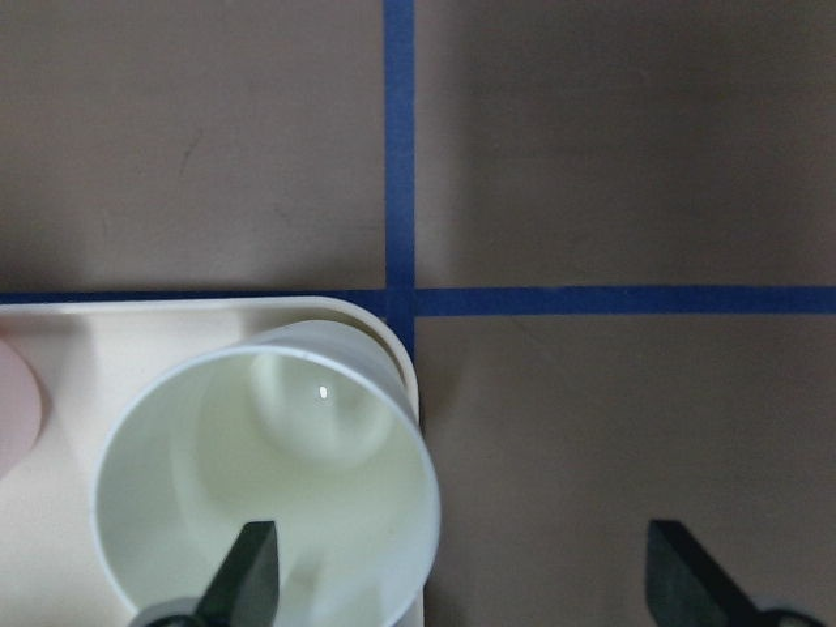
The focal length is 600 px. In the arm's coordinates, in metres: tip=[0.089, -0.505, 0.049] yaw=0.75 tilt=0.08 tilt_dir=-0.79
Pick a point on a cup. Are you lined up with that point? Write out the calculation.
Cup: at (289, 425)
Spot straight below the gripper: (456, 449)
Gap right in the picture ≈ -0.058 m
Gap up in the picture ≈ 0.011 m
Picture right, in the arm's axes = (cos(yaw), sin(yaw)) = (cos(0.75), sin(0.75)) = (0.732, 0.682)
Picture up, in the arm's axes = (-sin(yaw), cos(yaw)) = (-0.682, 0.732)
Move = gap right × picture right + gap up × picture up = -0.058 × (0.732, 0.682) + 0.011 × (-0.682, 0.732) = (-0.050, -0.032) m
Target = tip + move = (0.089, -0.505) + (-0.050, -0.032) = (0.039, -0.537) m
Length of the move = √((-0.050)² + (-0.032)²) = 0.059 m
Lined up (within 0.02 m)? 0.059 ≥ 0.02, so no
